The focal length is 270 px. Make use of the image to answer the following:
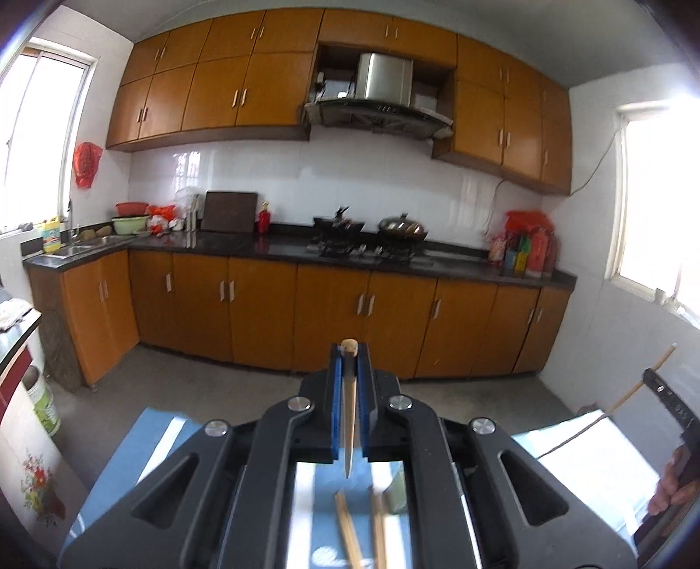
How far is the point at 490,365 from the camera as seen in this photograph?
160.7cm

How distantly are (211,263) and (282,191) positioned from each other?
755mm

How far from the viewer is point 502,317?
1.490m

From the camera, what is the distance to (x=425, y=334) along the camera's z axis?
1.496 m

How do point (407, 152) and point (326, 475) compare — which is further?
point (407, 152)

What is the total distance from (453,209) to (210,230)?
178.4 cm

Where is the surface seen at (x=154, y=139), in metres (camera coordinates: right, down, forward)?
(-1.363, -1.021, 1.306)

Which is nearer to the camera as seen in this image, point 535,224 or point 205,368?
point 205,368

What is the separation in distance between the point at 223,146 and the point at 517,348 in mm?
2558

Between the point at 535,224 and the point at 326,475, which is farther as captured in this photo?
the point at 535,224

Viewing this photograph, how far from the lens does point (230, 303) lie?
4.525ft

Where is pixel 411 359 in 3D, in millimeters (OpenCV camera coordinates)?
(379, 443, 1548)

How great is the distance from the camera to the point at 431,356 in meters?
1.552

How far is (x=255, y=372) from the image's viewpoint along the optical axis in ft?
5.032

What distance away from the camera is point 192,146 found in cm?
161.1

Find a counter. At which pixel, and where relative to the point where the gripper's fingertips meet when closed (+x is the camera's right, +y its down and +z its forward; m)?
(284, 249), offset (-0.352, -0.233, 1.307)

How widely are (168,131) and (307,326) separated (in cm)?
156.6

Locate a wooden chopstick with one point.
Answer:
(349, 407)

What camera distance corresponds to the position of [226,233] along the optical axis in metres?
1.690
